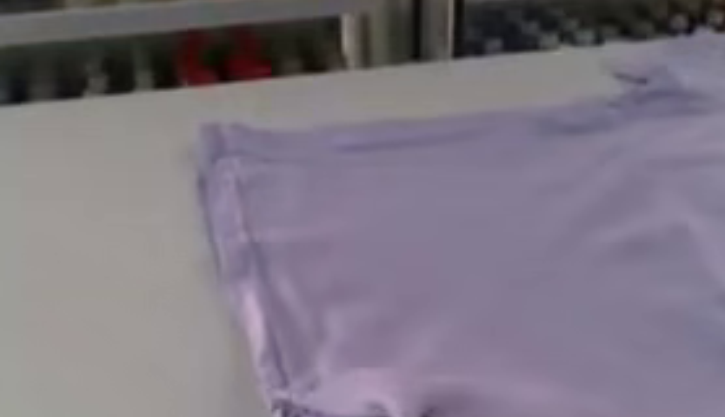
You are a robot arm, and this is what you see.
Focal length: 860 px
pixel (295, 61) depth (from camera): 137.3 centimetres
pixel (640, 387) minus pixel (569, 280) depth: -7.4 centimetres
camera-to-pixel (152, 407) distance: 35.9 centimetres
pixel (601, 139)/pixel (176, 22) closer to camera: pixel (601, 139)
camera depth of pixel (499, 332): 40.2 centimetres
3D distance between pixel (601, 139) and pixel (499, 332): 23.6 centimetres
